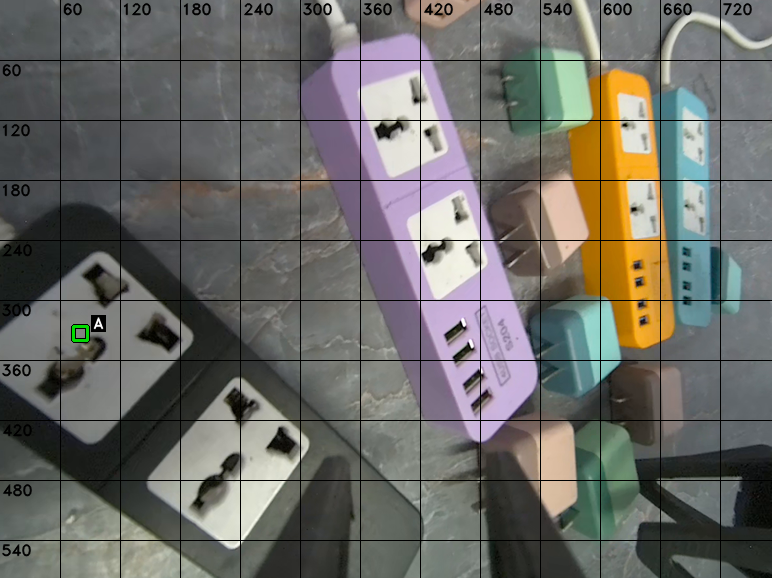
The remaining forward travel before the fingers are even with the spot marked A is 30mm.
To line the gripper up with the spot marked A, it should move 84mm to the left and 14mm up.
